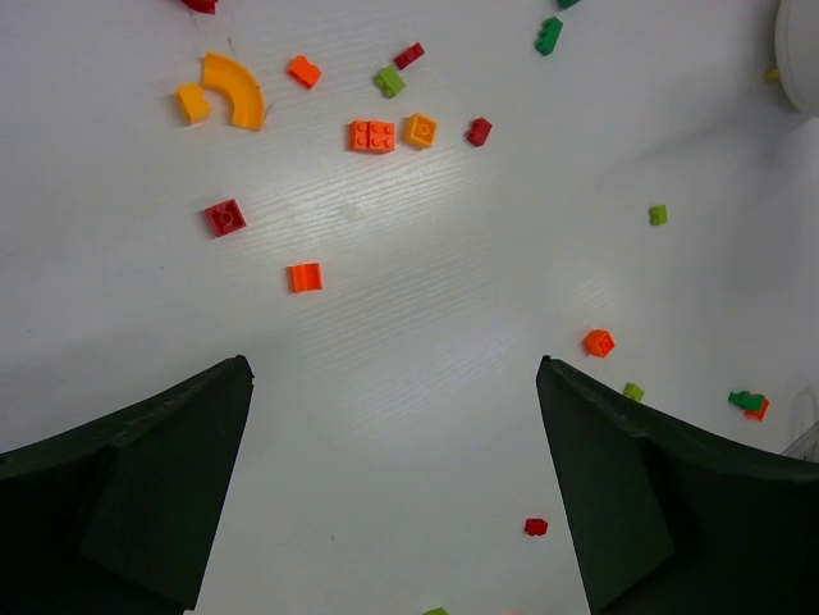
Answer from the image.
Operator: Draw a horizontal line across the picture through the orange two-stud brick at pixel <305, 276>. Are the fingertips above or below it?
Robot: below
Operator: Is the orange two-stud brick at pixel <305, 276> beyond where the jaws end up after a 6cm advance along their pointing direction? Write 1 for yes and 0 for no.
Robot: 1
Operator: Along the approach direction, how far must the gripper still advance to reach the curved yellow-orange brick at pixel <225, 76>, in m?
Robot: approximately 0.18m
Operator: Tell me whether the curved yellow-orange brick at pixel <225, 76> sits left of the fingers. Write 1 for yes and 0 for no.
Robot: 1
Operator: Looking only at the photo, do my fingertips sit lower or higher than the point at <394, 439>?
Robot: higher
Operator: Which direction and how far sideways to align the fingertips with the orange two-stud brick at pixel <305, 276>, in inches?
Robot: left by 2in
